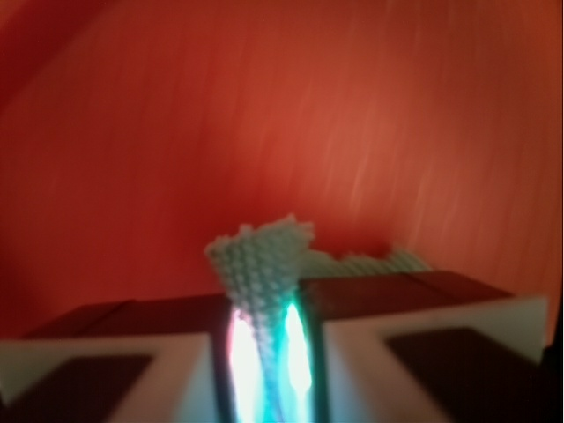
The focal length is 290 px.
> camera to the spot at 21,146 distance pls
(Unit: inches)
Roughly 3 in.
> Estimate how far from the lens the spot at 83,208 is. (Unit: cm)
Roughly 8 cm.
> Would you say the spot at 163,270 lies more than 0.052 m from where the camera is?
Yes
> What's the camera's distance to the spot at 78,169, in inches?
I'd say 3 in.
